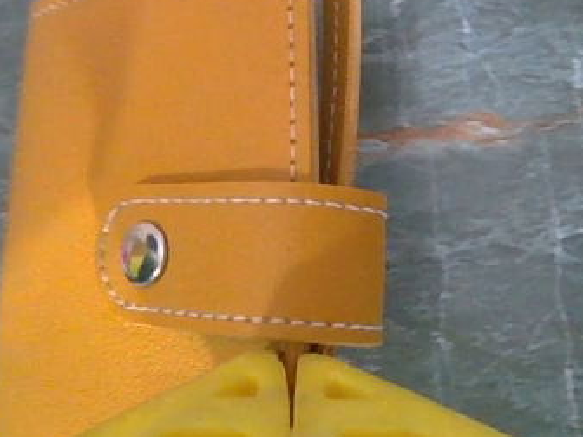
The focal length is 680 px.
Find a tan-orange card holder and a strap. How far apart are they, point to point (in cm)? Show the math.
Tan-orange card holder: at (191, 226), depth ~ 9.9 cm
Strap: at (280, 260), depth ~ 9.3 cm
Offset across the image ~ 1.4 cm
Depth offset = 9.9 - 9.3 = 0.6 cm
Total distance = sqrt(offset across the image**2 + depth offset**2) = sqrt(1.4**2 + 0.6**2) = 1.5 cm
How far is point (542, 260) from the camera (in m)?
0.107
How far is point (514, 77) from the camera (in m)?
0.114
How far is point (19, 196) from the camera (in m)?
0.129
